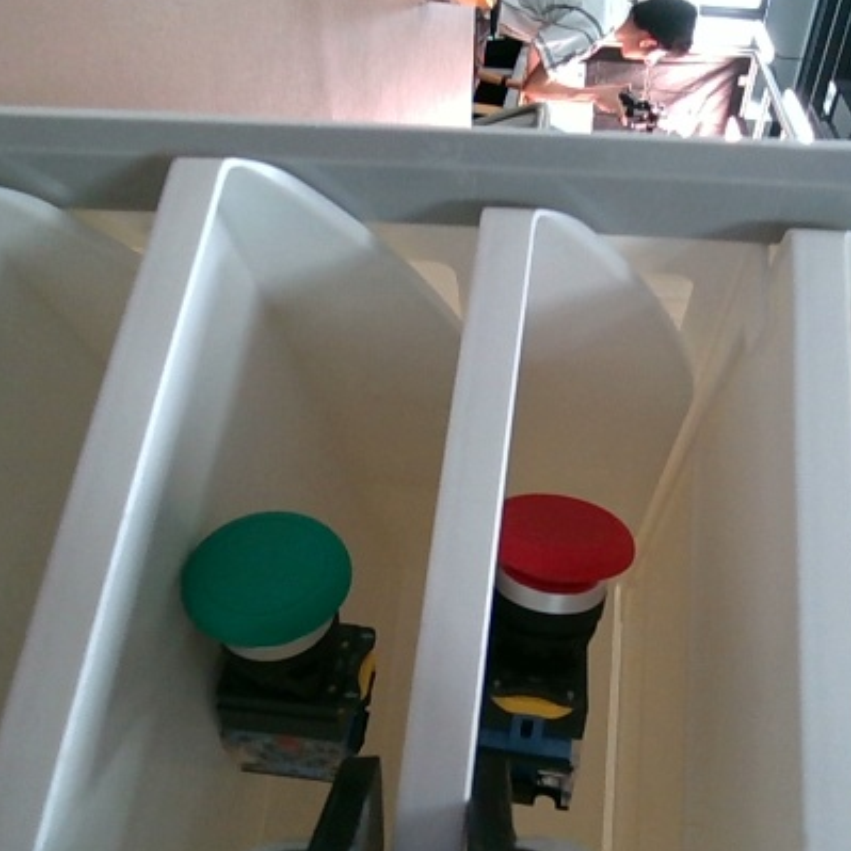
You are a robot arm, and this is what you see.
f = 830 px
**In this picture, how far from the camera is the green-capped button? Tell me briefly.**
It's roughly 18.9 cm from the lens.

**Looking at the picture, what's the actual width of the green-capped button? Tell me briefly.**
3.7 cm wide.

